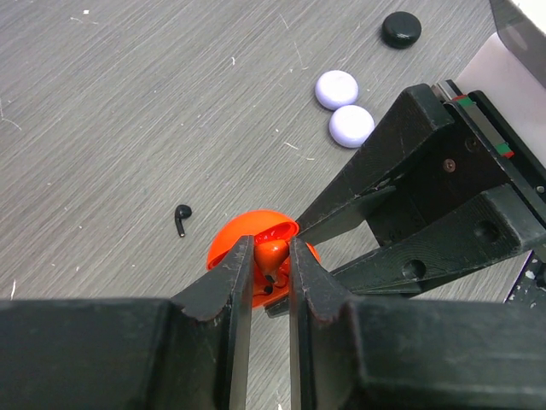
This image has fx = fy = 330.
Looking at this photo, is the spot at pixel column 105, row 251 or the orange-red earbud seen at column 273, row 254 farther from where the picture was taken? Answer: the spot at pixel column 105, row 251
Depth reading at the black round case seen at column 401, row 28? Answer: about 40.9 cm
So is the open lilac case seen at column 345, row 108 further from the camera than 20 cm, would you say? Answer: yes
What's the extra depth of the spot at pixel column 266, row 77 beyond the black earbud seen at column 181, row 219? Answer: about 6.5 cm
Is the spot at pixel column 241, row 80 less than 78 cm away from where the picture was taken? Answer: yes
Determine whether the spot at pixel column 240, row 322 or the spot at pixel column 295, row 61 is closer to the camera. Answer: the spot at pixel column 240, row 322
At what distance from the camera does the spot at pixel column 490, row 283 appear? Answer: about 32.5 cm
